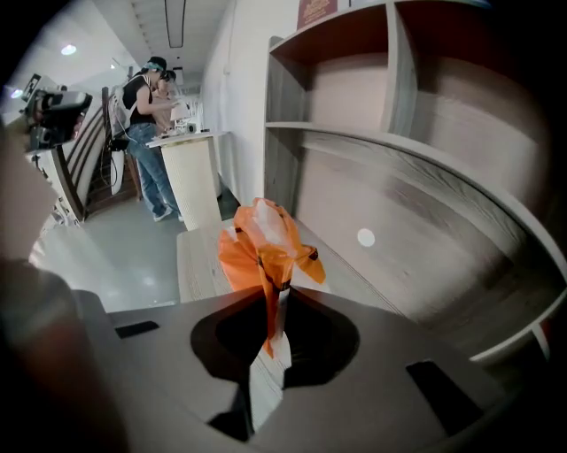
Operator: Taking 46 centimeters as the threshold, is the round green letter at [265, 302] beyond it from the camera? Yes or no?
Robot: This photo doesn't show any round green letter.
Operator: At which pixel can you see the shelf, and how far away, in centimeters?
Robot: [400, 168], 19.7 centimeters
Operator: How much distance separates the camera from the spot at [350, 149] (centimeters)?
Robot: 27.3 centimeters.
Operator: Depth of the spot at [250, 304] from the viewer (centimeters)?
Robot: 7.4 centimeters.
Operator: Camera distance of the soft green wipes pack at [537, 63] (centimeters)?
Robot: I can't tell, because I don't see any soft green wipes pack.
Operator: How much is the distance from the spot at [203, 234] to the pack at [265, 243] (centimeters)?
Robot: 43.0 centimeters.
